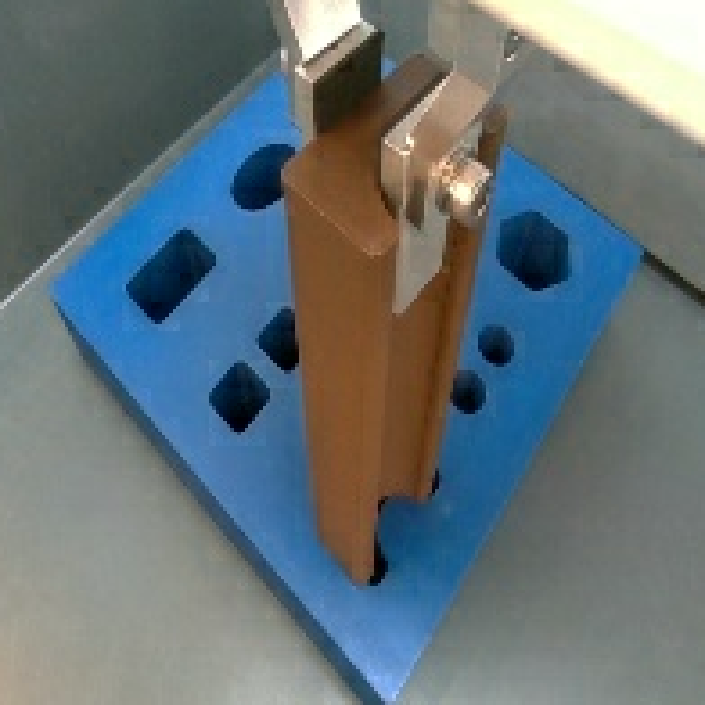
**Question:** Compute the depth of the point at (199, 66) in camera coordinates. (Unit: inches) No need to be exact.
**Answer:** 16

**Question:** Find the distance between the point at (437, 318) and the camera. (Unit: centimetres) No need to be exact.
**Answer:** 17

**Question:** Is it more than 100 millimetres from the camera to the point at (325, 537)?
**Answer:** Yes.

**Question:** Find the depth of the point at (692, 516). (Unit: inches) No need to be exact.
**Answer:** 12

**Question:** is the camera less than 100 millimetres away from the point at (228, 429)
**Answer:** No.

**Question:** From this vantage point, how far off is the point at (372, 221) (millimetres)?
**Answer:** 117

